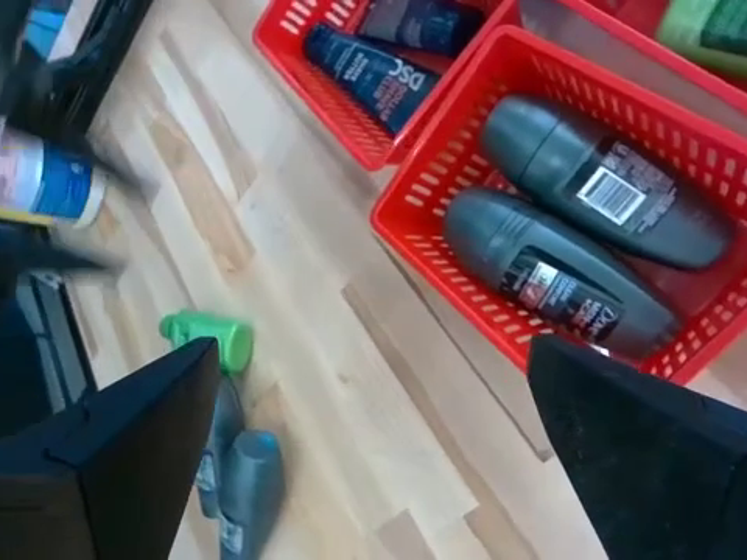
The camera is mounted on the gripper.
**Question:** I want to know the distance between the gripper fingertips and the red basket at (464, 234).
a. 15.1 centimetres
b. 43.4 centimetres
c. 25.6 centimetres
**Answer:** a

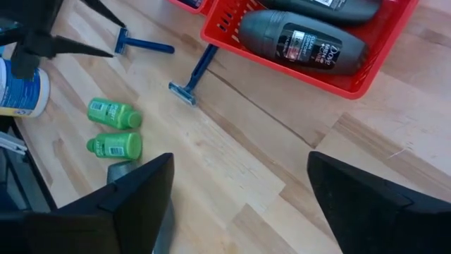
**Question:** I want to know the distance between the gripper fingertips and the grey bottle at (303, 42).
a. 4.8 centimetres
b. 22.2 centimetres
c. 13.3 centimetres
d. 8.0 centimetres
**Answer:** c

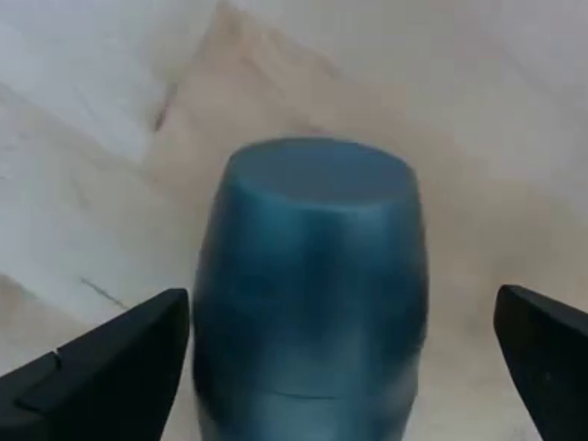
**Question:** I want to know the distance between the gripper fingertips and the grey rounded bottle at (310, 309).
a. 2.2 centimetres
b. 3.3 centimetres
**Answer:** b

